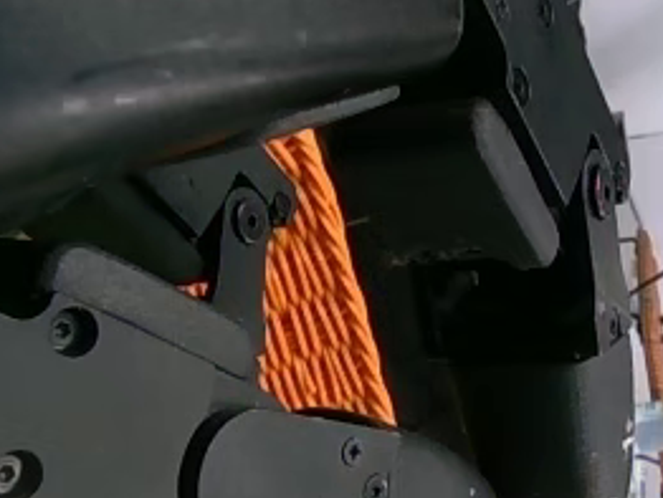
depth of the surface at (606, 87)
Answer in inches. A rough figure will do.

About 73 in.

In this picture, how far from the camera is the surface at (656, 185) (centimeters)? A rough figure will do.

About 191 cm.

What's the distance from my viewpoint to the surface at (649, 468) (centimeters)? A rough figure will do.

About 105 cm.

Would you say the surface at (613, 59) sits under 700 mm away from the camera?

No.

